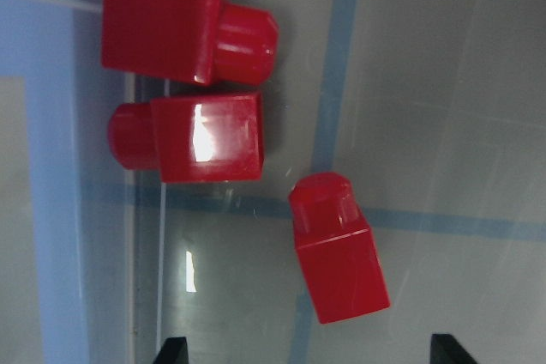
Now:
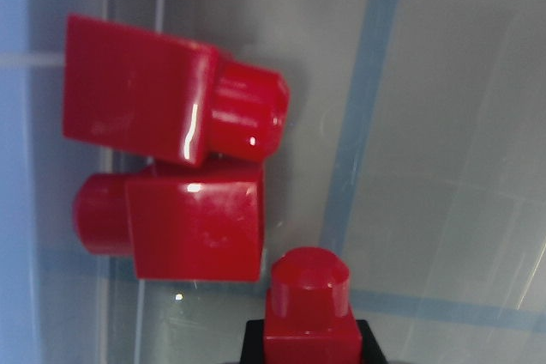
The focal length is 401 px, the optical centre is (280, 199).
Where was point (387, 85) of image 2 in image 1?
[359, 21]
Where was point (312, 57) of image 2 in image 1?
[296, 0]
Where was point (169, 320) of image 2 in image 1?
[187, 238]
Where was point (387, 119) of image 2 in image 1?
[361, 51]
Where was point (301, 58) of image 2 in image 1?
[287, 1]
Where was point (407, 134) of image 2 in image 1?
[379, 63]
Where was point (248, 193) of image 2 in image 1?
[248, 99]
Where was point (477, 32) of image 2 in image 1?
out of view
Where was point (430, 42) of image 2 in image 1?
out of view
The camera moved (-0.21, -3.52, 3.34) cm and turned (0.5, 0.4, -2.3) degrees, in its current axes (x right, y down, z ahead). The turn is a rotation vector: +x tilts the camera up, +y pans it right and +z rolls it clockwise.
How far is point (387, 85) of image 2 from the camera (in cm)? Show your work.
Match in image 1: (359, 21)
Lens distortion: small
Without the rotation = (359, 21) rotated by (-0.5, -0.4, 2.3) degrees = (363, 29)
Shift in y = 29 - 85 = -56 px
Pixels from centre = 29 - 199 = -170 px
Depth = (focal length × move down - pixels from centre × move ahead) / shift = (401 × (-3.52) - (-170) × 3.34) / (-56) = (-1411.52 - (-567.8)) / (-56) = -843.72 / (-56) = 15.1 cm
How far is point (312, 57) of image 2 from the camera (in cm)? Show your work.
Match in image 1: (296, 0)
Lens distortion: small
Without the rotation = (296, 0) rotated by (-0.5, -0.4, 2.3) degrees = (301, 5)
Shift in y = 5 - 57 = -52 px
Pixels from centre = 5 - 199 = -194 px
Depth = (focal length × move down - pixels from centre × move ahead) / shift = (401 × (-3.52) - (-194) × 3.34) / (-52) = (-1411.52 - (-647.96)) / (-52) = -763.56 / (-52) = 14.7 cm
